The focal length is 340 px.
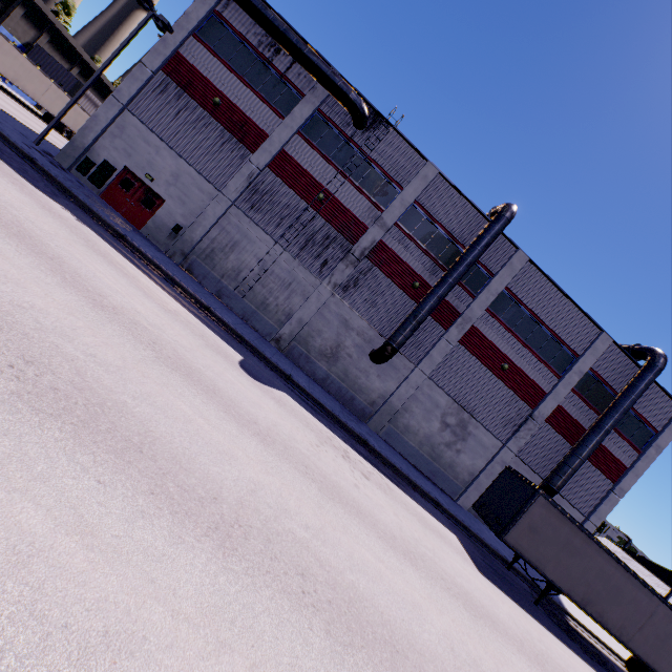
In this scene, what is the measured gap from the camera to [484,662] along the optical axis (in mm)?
7047

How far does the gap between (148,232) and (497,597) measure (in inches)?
946

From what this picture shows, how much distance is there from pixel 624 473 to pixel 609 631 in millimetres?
11711

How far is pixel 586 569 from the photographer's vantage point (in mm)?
14859

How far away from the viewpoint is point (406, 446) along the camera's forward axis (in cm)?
2181

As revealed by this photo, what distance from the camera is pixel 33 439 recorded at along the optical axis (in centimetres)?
371

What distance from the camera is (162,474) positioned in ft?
15.5

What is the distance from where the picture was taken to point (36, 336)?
5.23 meters

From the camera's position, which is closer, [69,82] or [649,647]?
[649,647]

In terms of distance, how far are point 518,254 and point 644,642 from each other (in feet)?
66.0

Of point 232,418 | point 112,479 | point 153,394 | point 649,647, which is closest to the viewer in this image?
point 112,479

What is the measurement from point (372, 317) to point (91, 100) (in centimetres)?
5669

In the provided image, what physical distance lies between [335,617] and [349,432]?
461 inches

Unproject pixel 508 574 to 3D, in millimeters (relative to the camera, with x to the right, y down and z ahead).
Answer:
(8354, 11553, 16250)

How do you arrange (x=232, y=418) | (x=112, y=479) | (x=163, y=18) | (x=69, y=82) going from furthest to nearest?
(x=69, y=82)
(x=163, y=18)
(x=232, y=418)
(x=112, y=479)

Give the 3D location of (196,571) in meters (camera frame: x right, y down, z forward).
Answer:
(-1.58, 2.68, 3.82)

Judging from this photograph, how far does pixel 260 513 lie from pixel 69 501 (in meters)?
2.96

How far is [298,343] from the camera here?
68.7 ft

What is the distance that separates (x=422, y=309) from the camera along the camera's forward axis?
64.0 ft

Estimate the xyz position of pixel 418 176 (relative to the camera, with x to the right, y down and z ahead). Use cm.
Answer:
(509, -982, 2075)

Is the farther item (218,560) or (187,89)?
(187,89)

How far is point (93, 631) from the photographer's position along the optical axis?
2684 millimetres

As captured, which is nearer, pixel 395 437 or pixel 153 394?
pixel 153 394
